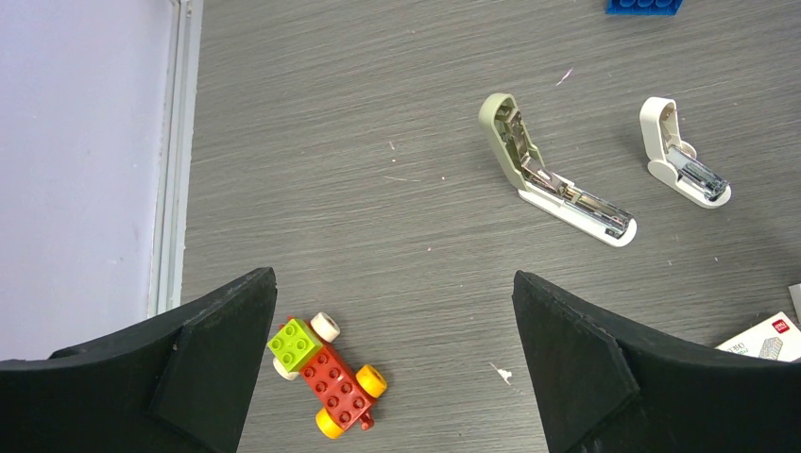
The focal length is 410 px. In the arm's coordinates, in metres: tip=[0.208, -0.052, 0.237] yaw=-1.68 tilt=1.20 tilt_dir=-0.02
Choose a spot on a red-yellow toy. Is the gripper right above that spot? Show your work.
Red-yellow toy: at (349, 391)
Where the gripper would land: (450, 327)
Error right in the picture ≈ -0.083 m
Error up in the picture ≈ -0.052 m
Picture right, in the arm's axes = (cos(yaw), sin(yaw)) = (cos(-1.68), sin(-1.68)) = (-0.109, -0.994)
Picture up, in the arm's axes = (-sin(yaw), cos(yaw)) = (0.994, -0.109)
Move = error right × picture right + error up × picture up = -0.083 × (-0.109, -0.994) + (-0.052) × (0.994, -0.109) = (-0.043, 0.088) m
Goal = tip + move = (0.208, -0.052) + (-0.043, 0.088) = (0.165, 0.036) m
Distance to move = √((-0.043)² + 0.088²) = 0.098 m
Lined up (within 0.02 m)? 0.098 ≥ 0.02, so no
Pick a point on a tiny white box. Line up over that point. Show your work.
Tiny white box: at (769, 342)
Where the gripper would land: (450, 327)
Error right in the picture ≈ 0.232 m
Error up in the picture ≈ -0.016 m
Picture right, in the arm's axes = (cos(yaw), sin(yaw)) = (cos(-1.68), sin(-1.68)) = (-0.109, -0.994)
Picture up, in the arm's axes = (-sin(yaw), cos(yaw)) = (0.994, -0.109)
Move = error right × picture right + error up × picture up = 0.232 × (-0.109, -0.994) + (-0.016) × (0.994, -0.109) = (-0.041, -0.229) m
Goal = tip + move = (0.208, -0.052) + (-0.041, -0.229) = (0.167, -0.281) m
Distance to move = √((-0.041)² + (-0.229)²) = 0.233 m
Lined up to begin with (within 0.02 m)? 0.233 ≥ 0.02, so no
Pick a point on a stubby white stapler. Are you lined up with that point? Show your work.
Stubby white stapler: at (552, 192)
Where the gripper would land: (450, 327)
Error right in the picture ≈ 0.093 m
Error up in the picture ≈ 0.107 m
Picture right, in the arm's axes = (cos(yaw), sin(yaw)) = (cos(-1.68), sin(-1.68)) = (-0.109, -0.994)
Picture up, in the arm's axes = (-sin(yaw), cos(yaw)) = (0.994, -0.109)
Move = error right × picture right + error up × picture up = 0.093 × (-0.109, -0.994) + 0.107 × (0.994, -0.109) = (0.096, -0.104) m
Goal = tip + move = (0.208, -0.052) + (0.096, -0.104) = (0.304, -0.156) m
Distance to move = √(0.096² + (-0.104)²) = 0.142 m
Lined up (within 0.02 m)? 0.142 ≥ 0.02, so no
